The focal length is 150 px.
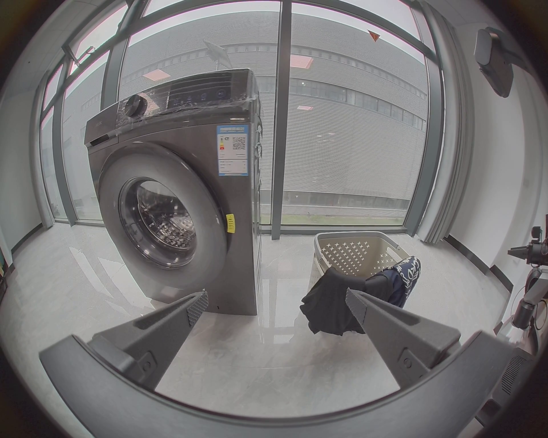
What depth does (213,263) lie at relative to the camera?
0.374 meters

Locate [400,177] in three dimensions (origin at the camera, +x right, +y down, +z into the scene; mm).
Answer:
(1206, -393, 1123)

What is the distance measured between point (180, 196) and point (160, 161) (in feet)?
0.303

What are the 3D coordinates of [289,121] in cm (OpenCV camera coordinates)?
(10.7, -67.8, 91.5)

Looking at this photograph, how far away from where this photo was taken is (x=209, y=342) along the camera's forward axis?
46.0 centimetres

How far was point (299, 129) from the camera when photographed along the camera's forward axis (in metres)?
0.944

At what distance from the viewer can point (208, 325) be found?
527 millimetres

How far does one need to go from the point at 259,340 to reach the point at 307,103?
1376 mm

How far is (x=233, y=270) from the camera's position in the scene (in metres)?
0.445

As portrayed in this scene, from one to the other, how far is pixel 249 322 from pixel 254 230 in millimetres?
453

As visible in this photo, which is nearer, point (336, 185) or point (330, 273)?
point (330, 273)

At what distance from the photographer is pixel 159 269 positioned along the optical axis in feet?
1.425

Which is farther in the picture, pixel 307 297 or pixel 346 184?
pixel 346 184

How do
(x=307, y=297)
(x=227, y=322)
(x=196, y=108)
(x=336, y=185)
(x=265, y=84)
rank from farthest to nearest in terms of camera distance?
(x=336, y=185) > (x=265, y=84) > (x=227, y=322) > (x=307, y=297) > (x=196, y=108)

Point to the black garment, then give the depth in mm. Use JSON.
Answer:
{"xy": [328, 303], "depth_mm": 380}

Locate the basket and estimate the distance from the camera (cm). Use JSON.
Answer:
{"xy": [360, 251], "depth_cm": 65.0}

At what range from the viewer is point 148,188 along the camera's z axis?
353 millimetres

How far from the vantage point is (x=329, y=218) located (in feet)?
4.199

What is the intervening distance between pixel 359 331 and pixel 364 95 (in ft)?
4.839
